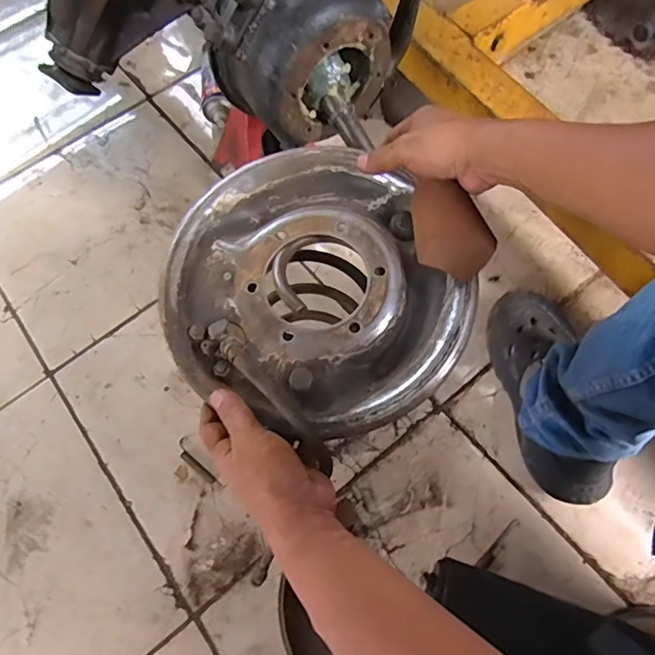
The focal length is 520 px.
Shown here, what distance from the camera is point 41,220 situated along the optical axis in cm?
88.0

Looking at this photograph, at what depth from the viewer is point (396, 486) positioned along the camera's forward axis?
0.674 m

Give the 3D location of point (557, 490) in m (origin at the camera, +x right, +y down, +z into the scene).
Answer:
(0.276, 0.196, 0.622)

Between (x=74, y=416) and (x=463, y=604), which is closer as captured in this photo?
(x=463, y=604)

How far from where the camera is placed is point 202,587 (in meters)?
0.637

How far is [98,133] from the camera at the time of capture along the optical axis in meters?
0.961

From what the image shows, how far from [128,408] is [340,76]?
52.3cm

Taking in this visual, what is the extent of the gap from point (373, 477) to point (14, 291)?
0.638 metres

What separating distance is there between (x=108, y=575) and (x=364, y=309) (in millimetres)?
490

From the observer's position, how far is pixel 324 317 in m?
0.633

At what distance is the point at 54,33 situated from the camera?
759 mm

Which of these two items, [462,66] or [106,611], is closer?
[106,611]

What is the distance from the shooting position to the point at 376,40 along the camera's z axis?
537 millimetres

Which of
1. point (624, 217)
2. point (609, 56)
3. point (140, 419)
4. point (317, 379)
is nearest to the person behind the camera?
point (624, 217)

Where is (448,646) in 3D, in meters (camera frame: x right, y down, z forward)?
(0.065, 0.172, 0.278)

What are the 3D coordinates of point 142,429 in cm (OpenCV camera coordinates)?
(-26.1, 14.4, 73.0)

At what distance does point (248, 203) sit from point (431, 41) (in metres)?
0.475

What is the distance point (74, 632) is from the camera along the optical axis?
2.055ft

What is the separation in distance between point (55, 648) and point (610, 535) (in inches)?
26.93

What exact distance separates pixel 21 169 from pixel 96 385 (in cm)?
47.1

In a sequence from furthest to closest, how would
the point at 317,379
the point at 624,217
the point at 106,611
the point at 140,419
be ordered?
the point at 140,419, the point at 106,611, the point at 317,379, the point at 624,217

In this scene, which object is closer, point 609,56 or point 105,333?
point 105,333

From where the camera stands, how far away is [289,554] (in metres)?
0.328
